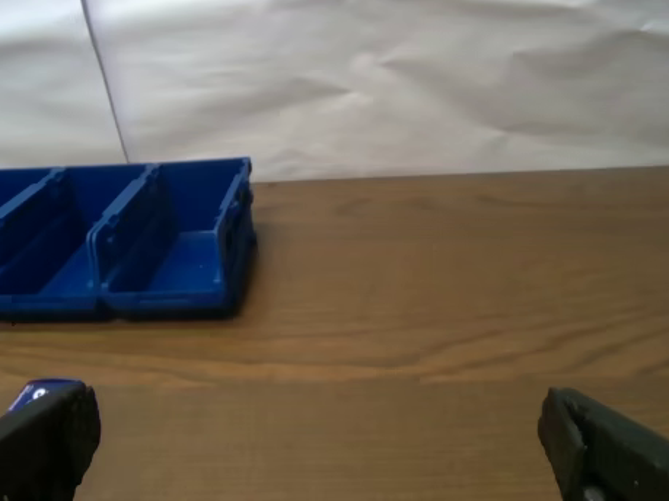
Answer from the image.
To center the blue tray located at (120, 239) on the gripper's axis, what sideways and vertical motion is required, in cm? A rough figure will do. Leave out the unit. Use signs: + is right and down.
[-17, 10]

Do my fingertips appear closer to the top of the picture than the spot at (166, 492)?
yes

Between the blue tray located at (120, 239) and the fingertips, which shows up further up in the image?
the blue tray located at (120, 239)

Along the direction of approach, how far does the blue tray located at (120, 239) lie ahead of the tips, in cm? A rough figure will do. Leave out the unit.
26

